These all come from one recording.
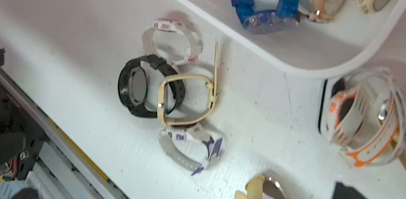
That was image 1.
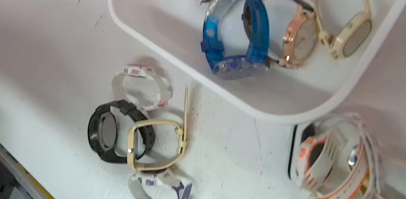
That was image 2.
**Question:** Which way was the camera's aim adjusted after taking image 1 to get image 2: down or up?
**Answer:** up

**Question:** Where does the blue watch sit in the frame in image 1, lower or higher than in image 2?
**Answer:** higher

